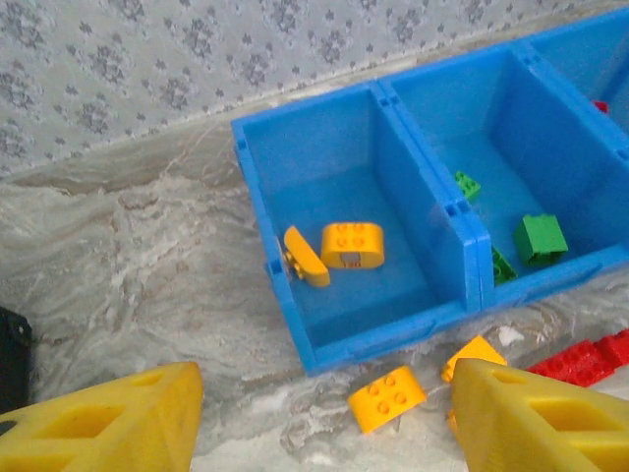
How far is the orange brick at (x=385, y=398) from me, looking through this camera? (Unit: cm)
32.0
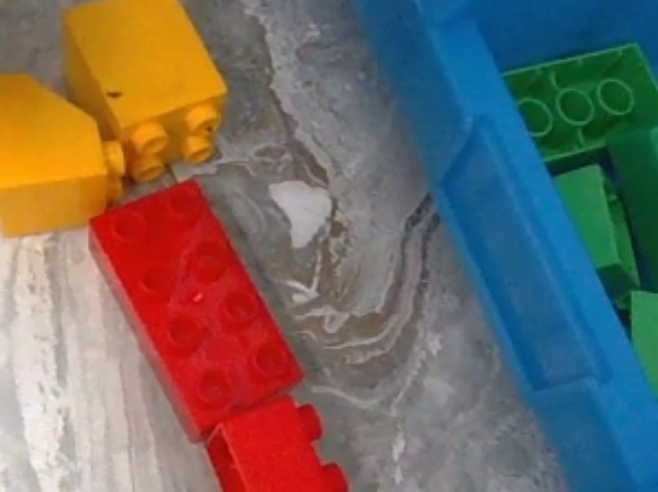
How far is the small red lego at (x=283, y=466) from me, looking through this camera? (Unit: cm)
20.2
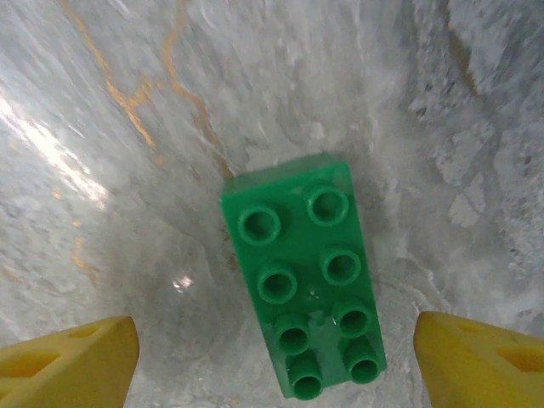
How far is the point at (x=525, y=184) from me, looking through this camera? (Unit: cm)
10.4
